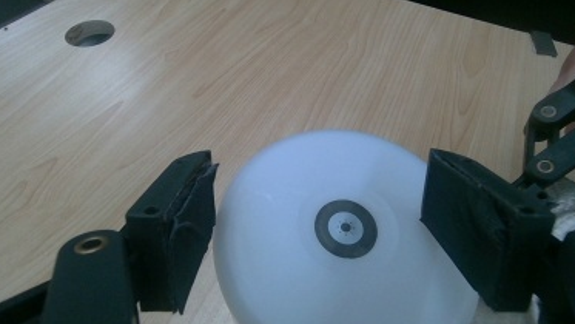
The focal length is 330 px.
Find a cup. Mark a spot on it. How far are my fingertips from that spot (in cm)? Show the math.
Where the fingertips would meet: at (314, 173), depth ~ 11.2 cm
Cup: at (350, 253), depth ~ 9.0 cm
Ahead = object depth - fingertip depth = 9.0 - 11.2 = -2.2 cm
Right of the fingertips ~ 0.8 cm
Down from the fingertips ~ 2.0 cm
Distance = sqrt(ahead**2 + right**2 + down**2) = sqrt((-2.2)**2 + 0.8**2 + 2.0**2) = 3.1 cm
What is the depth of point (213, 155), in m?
0.263
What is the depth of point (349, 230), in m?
0.094
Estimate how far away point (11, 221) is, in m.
0.222
